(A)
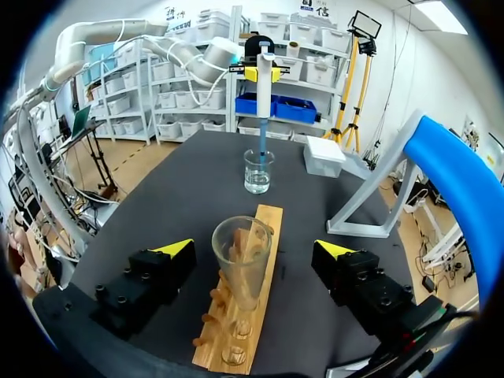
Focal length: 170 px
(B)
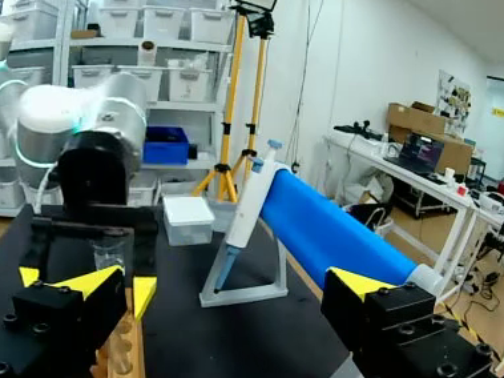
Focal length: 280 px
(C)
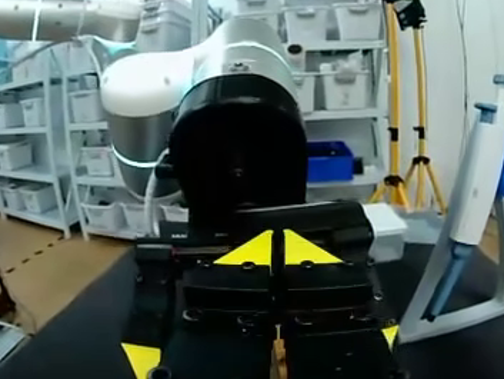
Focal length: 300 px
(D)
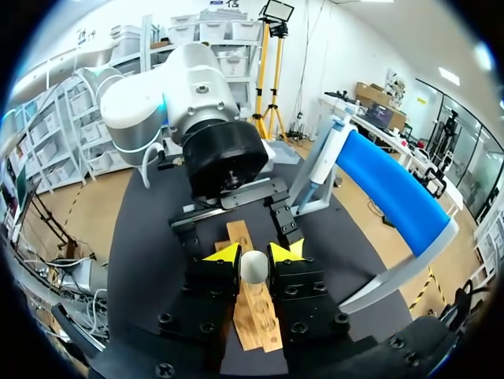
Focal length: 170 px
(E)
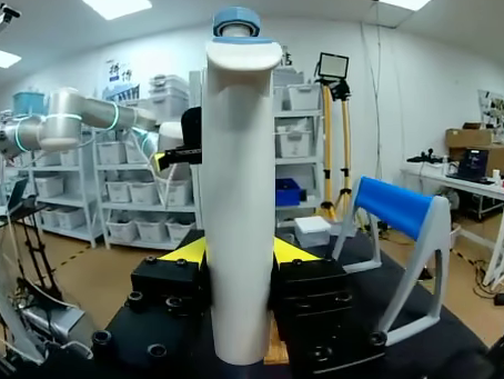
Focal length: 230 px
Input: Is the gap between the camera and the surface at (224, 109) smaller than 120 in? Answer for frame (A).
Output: Yes.
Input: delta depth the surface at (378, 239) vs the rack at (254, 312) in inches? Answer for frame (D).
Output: Approx. 40.0 in.
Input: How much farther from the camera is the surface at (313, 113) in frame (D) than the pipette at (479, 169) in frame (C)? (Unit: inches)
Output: 92.2 in.
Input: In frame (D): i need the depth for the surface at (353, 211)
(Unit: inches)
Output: Approx. 58.0 in.
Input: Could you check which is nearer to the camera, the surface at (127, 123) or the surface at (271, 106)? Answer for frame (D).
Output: The surface at (127, 123).
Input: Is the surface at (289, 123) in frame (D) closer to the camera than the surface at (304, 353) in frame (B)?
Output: No.
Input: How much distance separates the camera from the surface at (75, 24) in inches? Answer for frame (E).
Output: Approx. 63.3 in.
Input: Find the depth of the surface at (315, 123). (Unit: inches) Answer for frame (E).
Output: Approx. 92.4 in.
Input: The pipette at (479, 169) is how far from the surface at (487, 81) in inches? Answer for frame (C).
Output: Approx. 102.7 in.
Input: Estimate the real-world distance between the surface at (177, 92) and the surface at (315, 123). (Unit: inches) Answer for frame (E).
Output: Approx. 57.5 in.
